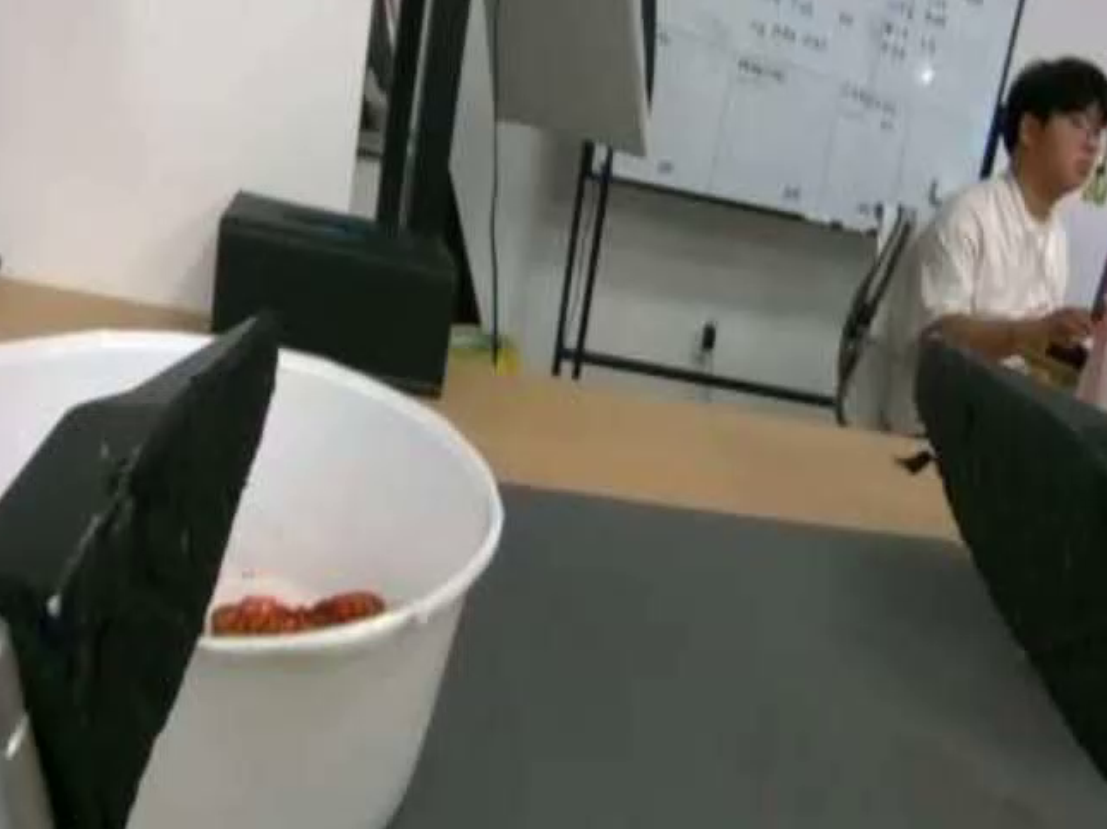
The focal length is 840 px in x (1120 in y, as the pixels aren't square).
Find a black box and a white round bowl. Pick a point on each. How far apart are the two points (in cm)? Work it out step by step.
Black box: at (361, 296), depth ≈ 72.2 cm
White round bowl: at (287, 750), depth ≈ 27.2 cm
Offset in the image plane ≈ 15.5 cm
Depth offset = 72.2 - 27.2 = 45.0 cm
Total distance = √(offset in the image plane² + depth offset²) = √(15.5² + 45.0²) = 47.6 cm
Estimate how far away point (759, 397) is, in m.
3.271
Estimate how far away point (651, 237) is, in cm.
323.4
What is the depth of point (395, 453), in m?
0.418
